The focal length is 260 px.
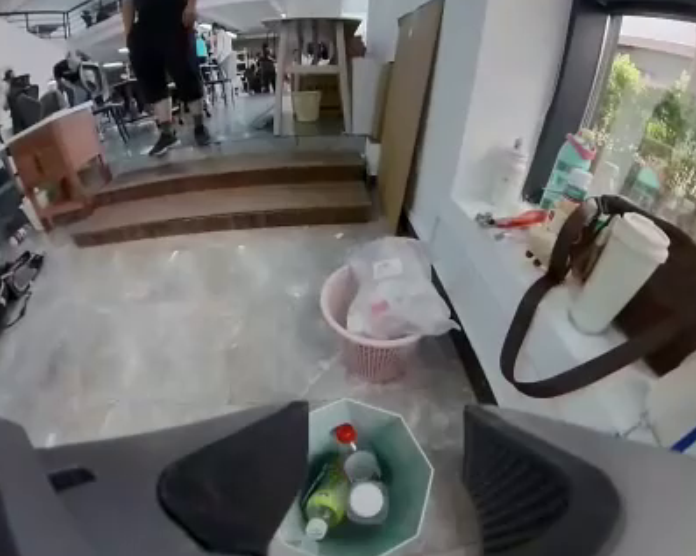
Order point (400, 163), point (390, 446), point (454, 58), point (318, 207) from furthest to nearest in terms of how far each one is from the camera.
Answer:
1. point (318, 207)
2. point (400, 163)
3. point (454, 58)
4. point (390, 446)

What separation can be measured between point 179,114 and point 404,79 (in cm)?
288.6

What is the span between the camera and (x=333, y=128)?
1.811m

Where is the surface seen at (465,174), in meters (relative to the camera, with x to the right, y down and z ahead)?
(0.319, -0.288, 0.655)

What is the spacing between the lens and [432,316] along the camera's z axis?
49.4 centimetres

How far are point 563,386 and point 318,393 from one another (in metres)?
0.571

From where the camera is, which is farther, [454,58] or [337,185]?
[337,185]

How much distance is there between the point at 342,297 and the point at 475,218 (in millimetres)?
381

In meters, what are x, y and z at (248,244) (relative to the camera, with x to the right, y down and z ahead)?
(-0.461, -0.152, 1.191)

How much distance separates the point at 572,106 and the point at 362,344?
2.711 feet

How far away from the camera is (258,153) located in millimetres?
1585

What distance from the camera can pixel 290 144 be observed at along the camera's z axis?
1.659 metres

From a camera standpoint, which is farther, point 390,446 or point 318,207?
point 318,207

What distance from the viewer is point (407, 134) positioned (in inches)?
39.25

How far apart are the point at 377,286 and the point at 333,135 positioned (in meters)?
1.498

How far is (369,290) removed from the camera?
0.559m

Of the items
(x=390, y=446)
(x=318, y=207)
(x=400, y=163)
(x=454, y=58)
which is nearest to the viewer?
(x=390, y=446)

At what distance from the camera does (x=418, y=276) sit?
54.1 cm

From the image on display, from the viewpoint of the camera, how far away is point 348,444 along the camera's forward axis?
415 mm

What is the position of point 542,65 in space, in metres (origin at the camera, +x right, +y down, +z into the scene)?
(0.468, -0.539, 0.444)

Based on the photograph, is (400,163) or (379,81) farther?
(379,81)

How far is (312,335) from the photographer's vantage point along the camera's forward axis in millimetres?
821

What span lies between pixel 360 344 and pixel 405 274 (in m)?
0.173
